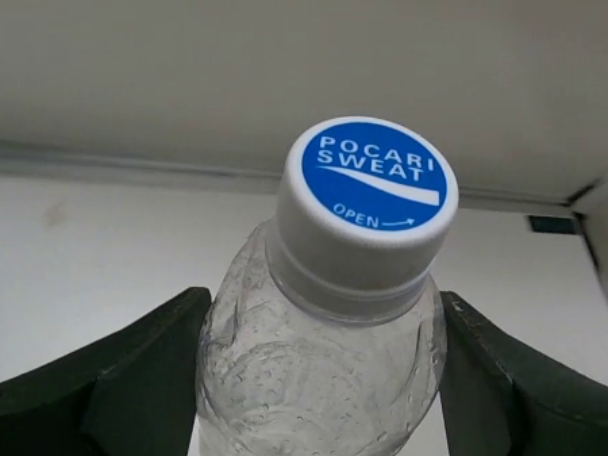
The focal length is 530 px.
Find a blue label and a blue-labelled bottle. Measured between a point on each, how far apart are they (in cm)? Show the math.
Blue label: pixel (374, 177), depth ≈ 10.1 cm
Blue-labelled bottle: pixel (320, 359), depth ≈ 11.7 cm
Difference across the image ≈ 3.9 cm
Depth difference = 11.7 - 10.1 = 1.6 cm
Straight-line distance = √(difference across the image² + depth difference²) = √(3.9² + 1.6²) = 4.2 cm
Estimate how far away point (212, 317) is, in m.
0.136
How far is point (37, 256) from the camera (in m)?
0.586
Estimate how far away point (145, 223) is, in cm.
64.9
